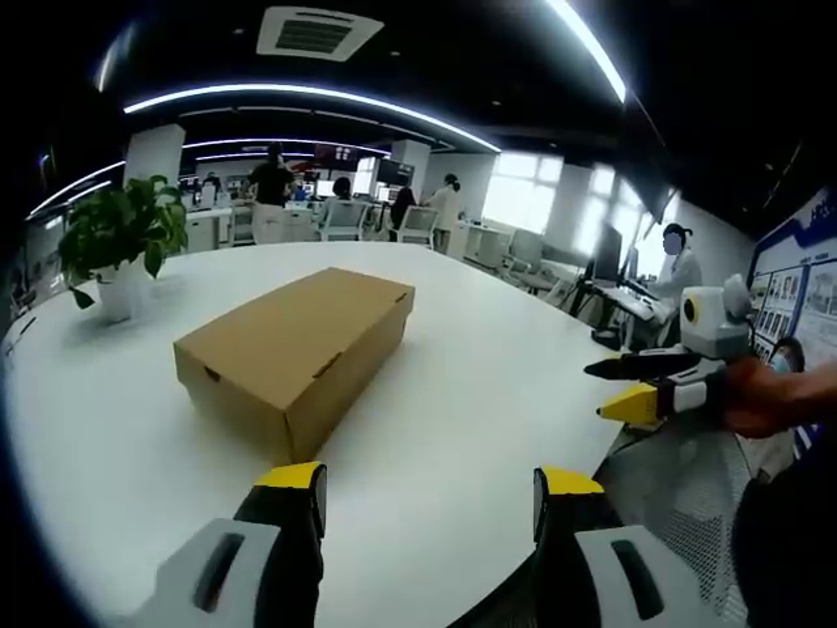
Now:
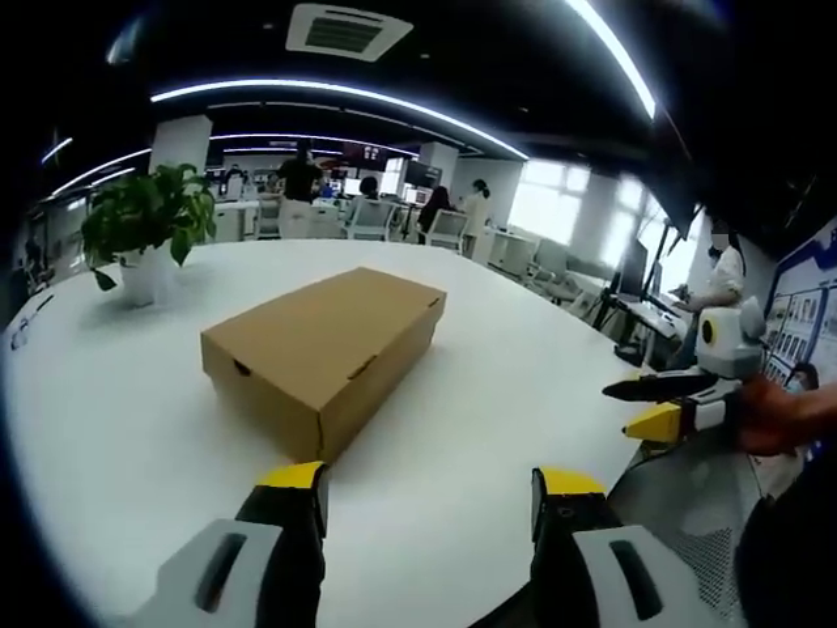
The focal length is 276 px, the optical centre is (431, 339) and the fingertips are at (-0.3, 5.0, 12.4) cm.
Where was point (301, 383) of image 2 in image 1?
[268, 384]
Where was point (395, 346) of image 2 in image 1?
[363, 342]
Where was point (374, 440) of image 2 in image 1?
[348, 437]
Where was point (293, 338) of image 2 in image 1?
[261, 341]
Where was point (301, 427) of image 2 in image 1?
[272, 428]
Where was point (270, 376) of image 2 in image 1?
[238, 379]
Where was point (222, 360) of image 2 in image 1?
[195, 368]
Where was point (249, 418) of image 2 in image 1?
[226, 423]
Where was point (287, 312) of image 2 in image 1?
[255, 316]
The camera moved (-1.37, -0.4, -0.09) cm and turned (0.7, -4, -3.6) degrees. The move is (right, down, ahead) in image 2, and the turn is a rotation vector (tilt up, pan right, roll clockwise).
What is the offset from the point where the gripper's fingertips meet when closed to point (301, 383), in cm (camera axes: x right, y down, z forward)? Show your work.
Match in image 1: (268, 384)
Lens distortion: too large to triangulate
Estimated depth ≈ 17.9 cm
Right of the camera ≈ -9.2 cm
Down from the camera ≈ 3.1 cm
From the fingertips = (right, down, depth) - fingertips = (-9.2, 3.1, 17.9) - (-0.3, 5.0, 12.4) = (-8.9, -1.9, 5.5) cm
If I closed now, would that point be between the fingertips? no
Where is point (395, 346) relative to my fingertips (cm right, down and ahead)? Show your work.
Match in image 1: (363, 342)
Lens distortion: too large to triangulate
Estimated depth ≈ 27.1 cm
Right of the camera = (x - centre x) × depth / focal length = (395 - 431) × 27.1 / 276 = -3.5 cm
Down from the camera = (y - centre y) × depth / focal length = (346 - 339) × 27.1 / 276 = 0.7 cm
From the fingertips = (right, down, depth) - fingertips = (-3.5, 0.7, 27.1) - (-0.3, 5.0, 12.4) = (-3.2, -4.3, 14.7) cm
If I closed now, would that point be between the fingertips? no
